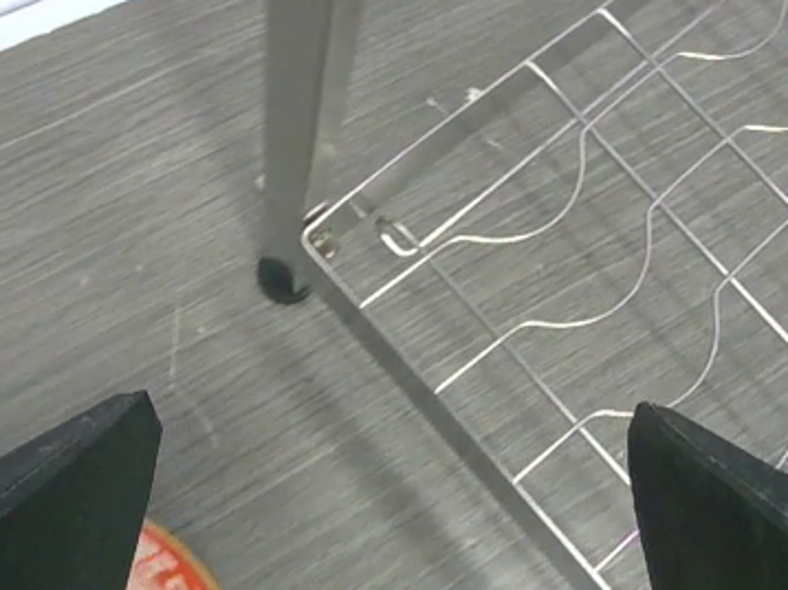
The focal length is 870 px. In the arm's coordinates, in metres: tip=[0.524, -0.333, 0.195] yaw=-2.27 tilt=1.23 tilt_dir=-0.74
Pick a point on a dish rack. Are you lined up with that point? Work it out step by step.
Dish rack: at (782, 199)
Spot straight below the gripper: (338, 525)
Gap right in the picture: about 0.186 m
Gap up in the picture: about 0.142 m
Picture right, in the arm's axes = (cos(yaw), sin(yaw)) = (cos(-2.27), sin(-2.27)) = (-0.644, -0.765)
Picture up, in the arm's axes = (-sin(yaw), cos(yaw)) = (0.765, -0.644)
Move = gap right * picture right + gap up * picture up = 0.186 * (-0.644, -0.765) + 0.142 * (0.765, -0.644) = (-0.011, -0.234) m
Goal = tip + move = (0.524, -0.333) + (-0.011, -0.234) = (0.513, -0.567) m
Distance to move = sqrt((-0.011)^2 + (-0.234)^2) = 0.234 m
Lined up (within 0.02 m)? 0.234 >= 0.02, so no
